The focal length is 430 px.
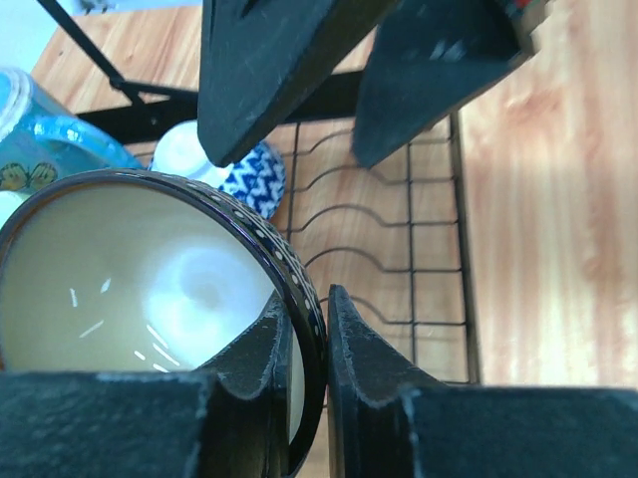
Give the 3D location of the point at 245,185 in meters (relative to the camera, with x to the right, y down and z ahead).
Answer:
(-0.053, -0.038, 0.312)

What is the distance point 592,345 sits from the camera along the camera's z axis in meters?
0.27

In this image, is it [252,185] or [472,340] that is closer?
[472,340]

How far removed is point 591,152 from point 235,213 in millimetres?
312

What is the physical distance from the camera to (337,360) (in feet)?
0.30

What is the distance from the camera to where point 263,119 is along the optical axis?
0.344ft

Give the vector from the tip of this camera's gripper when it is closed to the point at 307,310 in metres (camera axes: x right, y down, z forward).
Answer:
(-0.001, -0.001, -0.038)

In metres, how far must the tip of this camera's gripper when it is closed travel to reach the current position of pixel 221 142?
0.06

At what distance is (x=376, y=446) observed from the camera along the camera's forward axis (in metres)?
0.05

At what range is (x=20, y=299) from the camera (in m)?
0.14

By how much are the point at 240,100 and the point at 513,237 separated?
25.8 cm

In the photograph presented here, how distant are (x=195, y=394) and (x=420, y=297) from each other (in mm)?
285

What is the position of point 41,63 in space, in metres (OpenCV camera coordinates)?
(-0.363, -0.230, 0.557)

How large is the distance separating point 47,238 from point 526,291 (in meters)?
0.28

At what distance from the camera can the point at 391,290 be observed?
0.31m

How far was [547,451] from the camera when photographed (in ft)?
0.10

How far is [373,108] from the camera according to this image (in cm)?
19.1

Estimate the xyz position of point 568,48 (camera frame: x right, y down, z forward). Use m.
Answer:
(0.211, -0.161, 0.363)

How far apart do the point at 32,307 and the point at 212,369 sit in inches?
3.77

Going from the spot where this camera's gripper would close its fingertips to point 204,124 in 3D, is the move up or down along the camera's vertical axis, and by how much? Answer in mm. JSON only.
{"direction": "up", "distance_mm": 49}

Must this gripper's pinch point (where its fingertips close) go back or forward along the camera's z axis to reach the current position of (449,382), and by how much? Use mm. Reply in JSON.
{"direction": "forward", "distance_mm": 123}

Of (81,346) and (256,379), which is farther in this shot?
(81,346)

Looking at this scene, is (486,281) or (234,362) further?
(486,281)

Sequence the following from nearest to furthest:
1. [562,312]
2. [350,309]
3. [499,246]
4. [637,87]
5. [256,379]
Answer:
[256,379], [350,309], [562,312], [499,246], [637,87]

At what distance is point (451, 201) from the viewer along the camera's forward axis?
0.33 m

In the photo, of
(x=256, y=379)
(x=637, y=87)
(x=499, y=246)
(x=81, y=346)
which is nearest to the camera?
(x=256, y=379)

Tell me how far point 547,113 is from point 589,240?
0.370 feet
